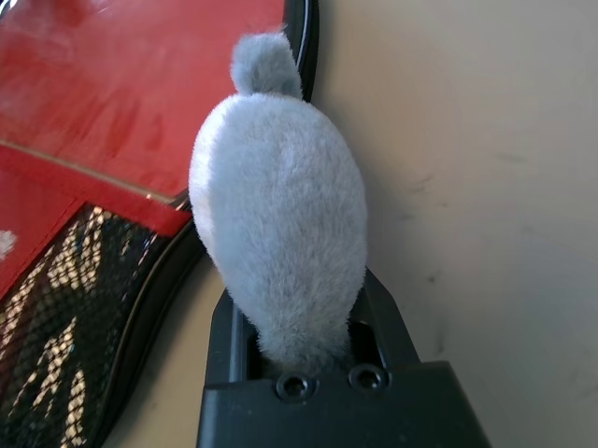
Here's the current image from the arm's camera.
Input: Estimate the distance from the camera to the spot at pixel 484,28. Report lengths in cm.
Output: Approximately 16.5cm.
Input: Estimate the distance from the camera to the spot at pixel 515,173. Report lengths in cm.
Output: Approximately 15.5cm.
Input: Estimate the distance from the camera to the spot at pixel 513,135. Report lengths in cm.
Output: Approximately 15.8cm.
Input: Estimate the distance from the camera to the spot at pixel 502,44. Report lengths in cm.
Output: Approximately 16.3cm.
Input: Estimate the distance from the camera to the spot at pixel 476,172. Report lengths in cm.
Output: Approximately 15.7cm.
